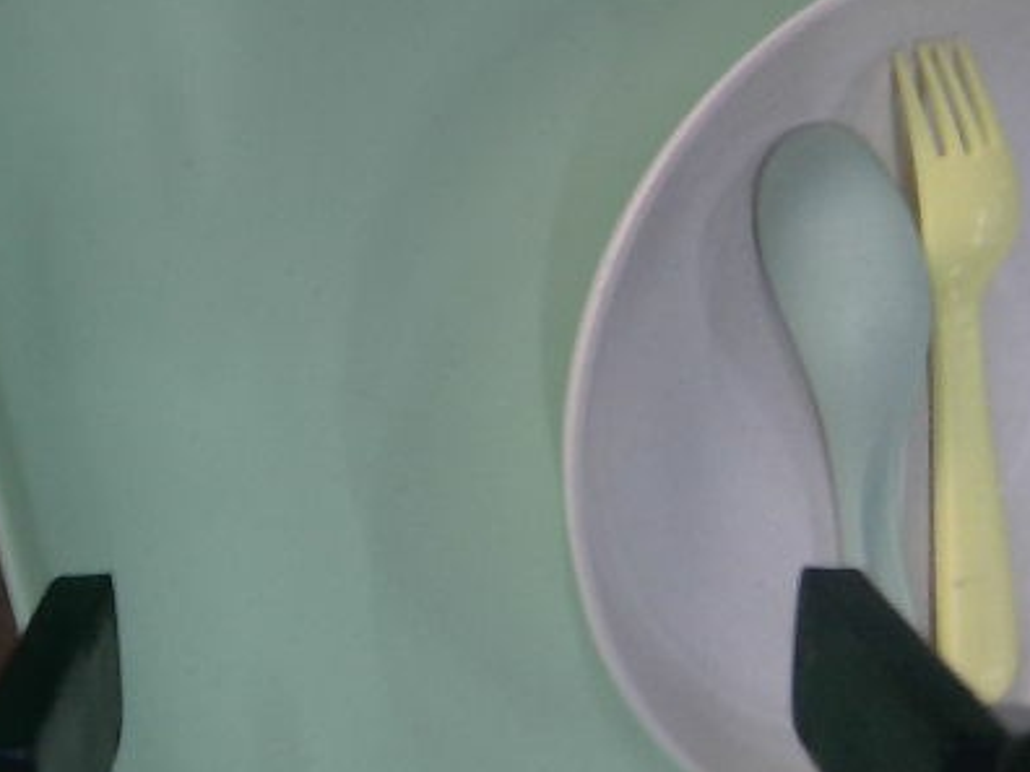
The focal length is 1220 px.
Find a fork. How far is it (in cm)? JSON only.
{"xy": [961, 154], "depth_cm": 25.9}
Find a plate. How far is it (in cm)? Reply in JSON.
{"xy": [695, 463], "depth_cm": 26.7}
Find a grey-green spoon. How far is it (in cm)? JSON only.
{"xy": [833, 219], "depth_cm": 25.0}
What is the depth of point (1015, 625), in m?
0.29
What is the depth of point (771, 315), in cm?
26.1
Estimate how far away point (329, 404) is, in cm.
24.7
